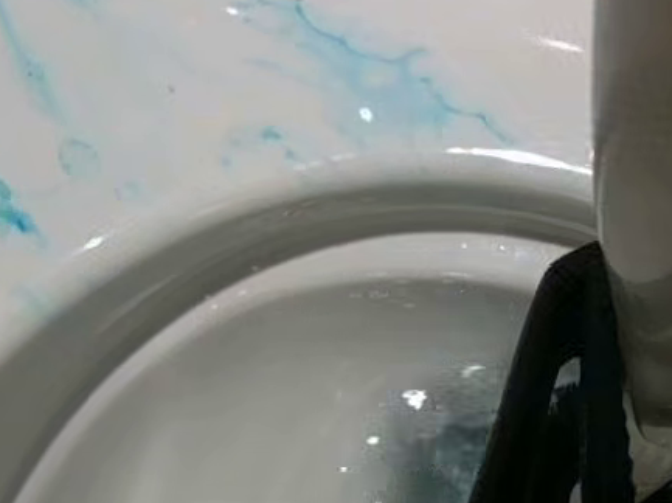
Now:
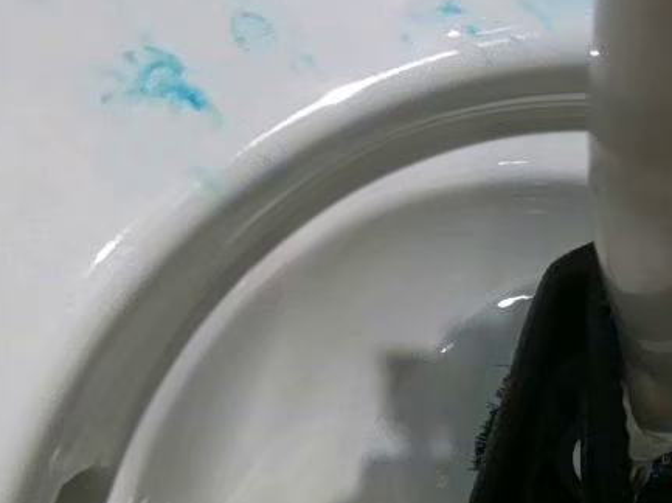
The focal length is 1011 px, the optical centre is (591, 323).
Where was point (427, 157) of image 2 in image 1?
[283, 261]
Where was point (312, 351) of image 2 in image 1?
[191, 442]
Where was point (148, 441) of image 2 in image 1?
out of view
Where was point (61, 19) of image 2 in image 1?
out of view
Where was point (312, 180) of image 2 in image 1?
[154, 292]
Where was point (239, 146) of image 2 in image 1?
[64, 267]
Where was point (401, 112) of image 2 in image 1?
[231, 229]
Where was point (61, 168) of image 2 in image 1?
out of view
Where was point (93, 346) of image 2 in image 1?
out of view
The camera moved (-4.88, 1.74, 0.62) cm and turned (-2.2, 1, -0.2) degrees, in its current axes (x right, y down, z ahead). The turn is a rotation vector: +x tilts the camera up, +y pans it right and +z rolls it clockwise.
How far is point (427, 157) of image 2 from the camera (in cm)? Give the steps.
In image 1: (283, 261)
Lens distortion: small
With the camera's turn undone = (283, 261) rotated by (2.2, -1, 0.2) degrees = (263, 220)
Shift in x = 263 - 427 = -164 px
Pixels from centre = 263 - 591 = -328 px
Depth = (focal length * move right - pixels from centre * move ahead) / shift = (1011 * (-4.88) - (-328) * 0.62) / (-164) = (-4933.68 - (-203.36)) / (-164) = -4730.32 / (-164) = 28.8 cm
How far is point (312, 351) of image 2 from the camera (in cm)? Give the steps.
In image 1: (191, 442)
Lens distortion: small
With the camera's turn undone = (191, 442) rotated by (2.2, -1, 0.2) degrees = (172, 402)
Shift in x = 172 - 312 = -140 px
Pixels from centre = 172 - 591 = -419 px
Depth = (focal length * move right - pixels from centre * move ahead) / shift = (1011 * (-4.88) - (-419) * 0.62) / (-140) = (-4933.68 - (-259.78)) / (-140) = -4673.9 / (-140) = 33.4 cm
